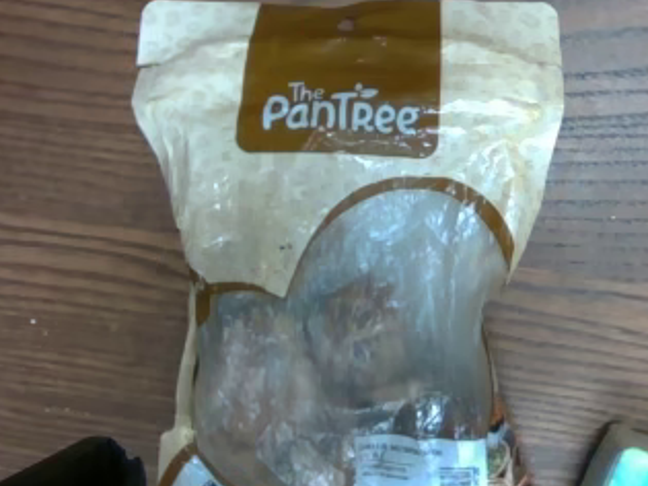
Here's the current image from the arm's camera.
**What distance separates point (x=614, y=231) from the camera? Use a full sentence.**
The distance between the lens and point (x=614, y=231) is 24.9 centimeters.

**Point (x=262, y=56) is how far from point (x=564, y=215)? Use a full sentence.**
The estimated distance from point (x=262, y=56) to point (x=564, y=215) is 12.7 centimeters.

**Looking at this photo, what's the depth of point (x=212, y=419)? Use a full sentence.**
The camera sees point (x=212, y=419) at a depth of 25.3 centimeters.

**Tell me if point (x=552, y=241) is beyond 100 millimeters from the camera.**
yes

